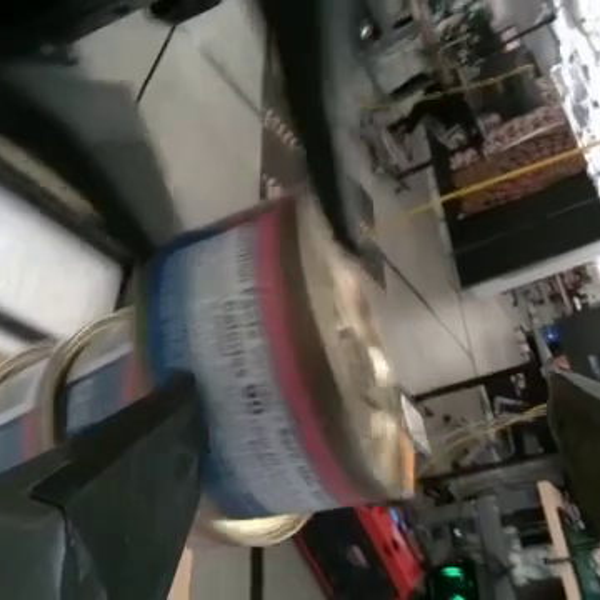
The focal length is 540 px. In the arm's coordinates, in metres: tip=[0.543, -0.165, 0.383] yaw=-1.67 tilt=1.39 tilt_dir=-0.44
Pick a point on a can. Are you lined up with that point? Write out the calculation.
Can: pixel (254, 315)
Where the gripper would land if lowered straight down: (347, 410)
Offset right in the image ≈ -0.022 m
Offset up in the image ≈ 0.012 m
Image right, in the arm's axes = (cos(yaw), sin(yaw)) = (cos(-1.67), sin(-1.67)) = (-0.099, -0.995)
Image up, in the arm's axes = (-sin(yaw), cos(yaw)) = (0.995, -0.099)
Move = offset right × image right + offset up × image up = -0.022 × (-0.099, -0.995) + 0.012 × (0.995, -0.099) = (0.014, 0.021) m
Goal = tip + move = (0.543, -0.165) + (0.014, 0.021) = (0.557, -0.144) m
Length of the move = √(0.014² + 0.021²) = 0.025 m
Lined up (within 0.02 m)? 0.025 ≥ 0.02, so no
